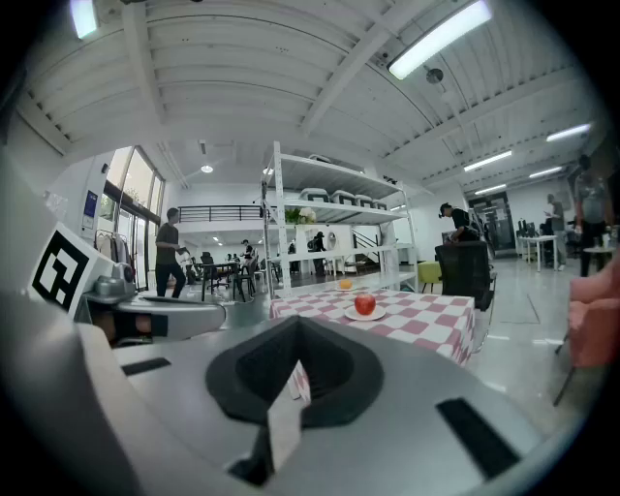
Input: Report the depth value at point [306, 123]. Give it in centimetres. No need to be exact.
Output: Somewhere near 164 cm.
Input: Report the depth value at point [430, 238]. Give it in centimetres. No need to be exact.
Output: Somewhere near 386 cm.
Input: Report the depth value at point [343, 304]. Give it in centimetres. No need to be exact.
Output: Somewhere near 65 cm.
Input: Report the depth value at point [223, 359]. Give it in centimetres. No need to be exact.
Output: Somewhere near 5 cm.
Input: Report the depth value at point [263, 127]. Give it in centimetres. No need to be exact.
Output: Somewhere near 166 cm.
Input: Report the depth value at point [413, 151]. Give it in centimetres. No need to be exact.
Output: Somewhere near 222 cm.
